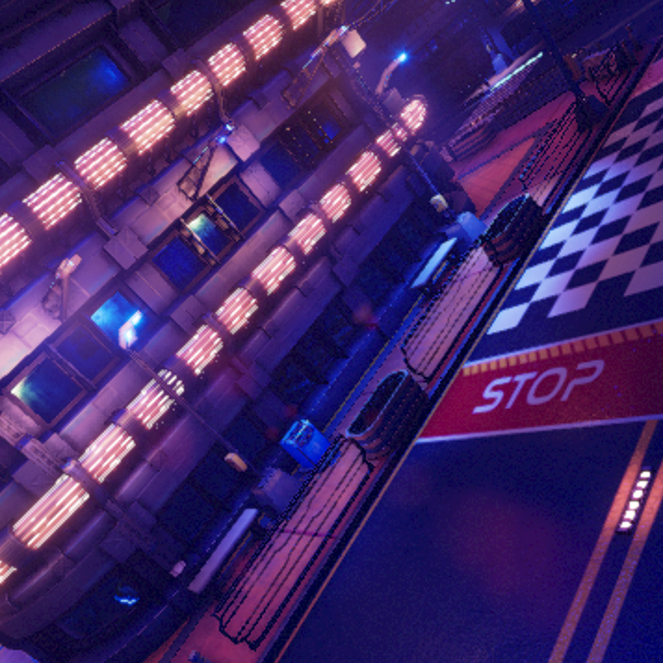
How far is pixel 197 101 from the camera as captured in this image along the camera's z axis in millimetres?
16794

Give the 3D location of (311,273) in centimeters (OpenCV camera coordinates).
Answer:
(-65, -158, 1859)

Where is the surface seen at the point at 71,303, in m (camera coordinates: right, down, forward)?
(-6.22, -0.56, 14.31)

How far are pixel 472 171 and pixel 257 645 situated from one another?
2447cm

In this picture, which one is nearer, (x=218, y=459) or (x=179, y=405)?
(x=179, y=405)

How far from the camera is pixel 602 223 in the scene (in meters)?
16.3

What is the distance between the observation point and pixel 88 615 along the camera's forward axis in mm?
14030

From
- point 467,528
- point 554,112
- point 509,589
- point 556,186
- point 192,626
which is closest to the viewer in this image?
point 509,589

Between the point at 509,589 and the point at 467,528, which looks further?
the point at 467,528

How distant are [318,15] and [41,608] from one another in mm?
18679

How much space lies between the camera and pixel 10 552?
1184 cm

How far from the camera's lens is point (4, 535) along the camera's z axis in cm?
1189

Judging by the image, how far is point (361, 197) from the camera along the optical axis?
20.1 metres

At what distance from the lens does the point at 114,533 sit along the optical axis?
13.3 metres

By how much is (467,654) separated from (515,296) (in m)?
10.5

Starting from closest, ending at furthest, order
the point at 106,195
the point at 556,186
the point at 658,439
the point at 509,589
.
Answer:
the point at 509,589, the point at 658,439, the point at 106,195, the point at 556,186

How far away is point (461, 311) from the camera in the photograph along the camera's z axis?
17567 mm

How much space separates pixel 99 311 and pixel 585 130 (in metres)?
17.9

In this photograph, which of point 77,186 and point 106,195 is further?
point 106,195

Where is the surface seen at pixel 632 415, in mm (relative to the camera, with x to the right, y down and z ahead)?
(4938, 1444, 9809)

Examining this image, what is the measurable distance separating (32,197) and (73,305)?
2457mm

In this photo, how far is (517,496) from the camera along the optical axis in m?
10.00

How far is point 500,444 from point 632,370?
265 centimetres
